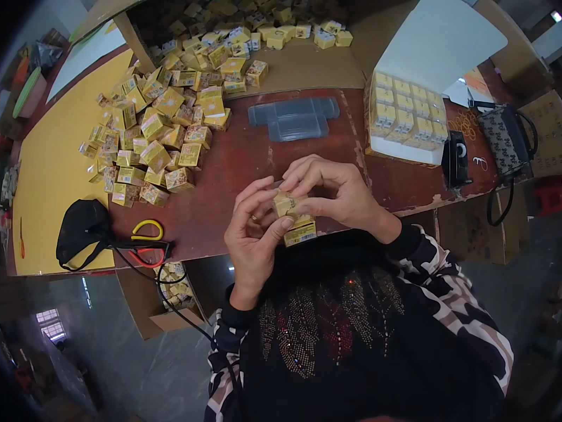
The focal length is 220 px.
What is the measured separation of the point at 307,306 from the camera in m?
0.269

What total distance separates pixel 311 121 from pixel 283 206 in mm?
251

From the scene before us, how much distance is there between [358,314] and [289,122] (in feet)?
1.246

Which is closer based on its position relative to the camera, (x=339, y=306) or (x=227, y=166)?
(x=339, y=306)

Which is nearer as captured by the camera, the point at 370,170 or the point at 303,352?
the point at 303,352

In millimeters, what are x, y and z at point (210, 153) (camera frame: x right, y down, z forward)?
(-156, -125, 449)

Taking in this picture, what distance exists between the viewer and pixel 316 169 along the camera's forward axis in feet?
0.790

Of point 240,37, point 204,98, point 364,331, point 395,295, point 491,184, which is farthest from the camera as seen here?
point 491,184

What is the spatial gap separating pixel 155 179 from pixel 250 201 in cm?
27.0

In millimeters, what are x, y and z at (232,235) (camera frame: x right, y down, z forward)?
(-60, 30, 263)

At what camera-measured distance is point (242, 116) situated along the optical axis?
458 mm

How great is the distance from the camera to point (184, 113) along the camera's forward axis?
0.377 meters

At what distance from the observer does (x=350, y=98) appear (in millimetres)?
465

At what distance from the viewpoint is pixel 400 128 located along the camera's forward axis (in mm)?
392

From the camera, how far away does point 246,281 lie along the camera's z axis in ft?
0.914

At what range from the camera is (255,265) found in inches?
10.48

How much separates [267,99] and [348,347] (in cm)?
50.2

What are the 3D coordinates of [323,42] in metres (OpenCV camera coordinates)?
(0.105, -0.462, 0.451)

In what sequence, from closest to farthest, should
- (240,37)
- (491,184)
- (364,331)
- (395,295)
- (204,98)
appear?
(364,331) → (395,295) → (204,98) → (240,37) → (491,184)

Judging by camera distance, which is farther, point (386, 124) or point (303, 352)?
point (386, 124)

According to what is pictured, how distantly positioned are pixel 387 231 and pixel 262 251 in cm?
17.4

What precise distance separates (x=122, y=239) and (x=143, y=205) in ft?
0.339

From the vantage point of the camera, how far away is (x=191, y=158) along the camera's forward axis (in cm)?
40.9
